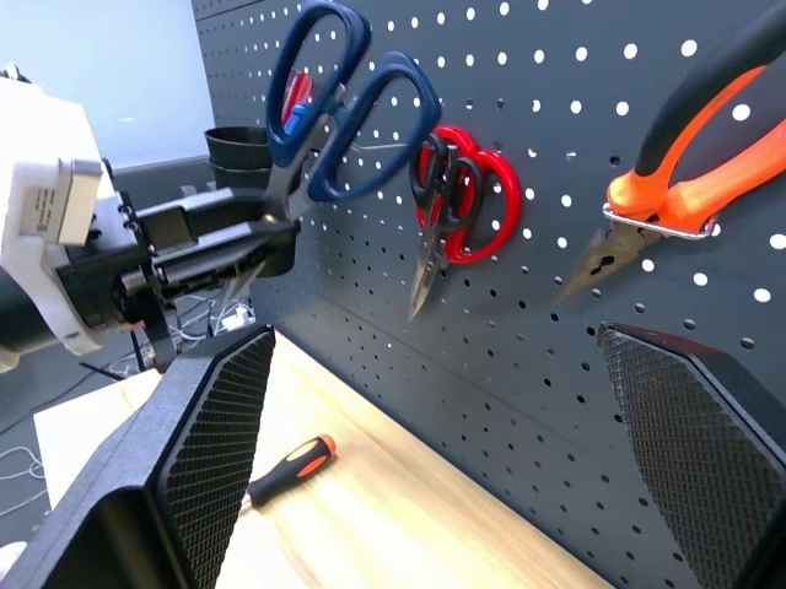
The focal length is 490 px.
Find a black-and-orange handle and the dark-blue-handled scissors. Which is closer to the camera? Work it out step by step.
Black-and-orange handle: pixel (312, 454), depth ≈ 43.2 cm
Dark-blue-handled scissors: pixel (290, 147), depth ≈ 21.7 cm
Comparison: 21.7 < 43.2
Closer to the camera: dark-blue-handled scissors
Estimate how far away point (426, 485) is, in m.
0.414
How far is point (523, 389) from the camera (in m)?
0.329
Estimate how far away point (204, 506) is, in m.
0.069
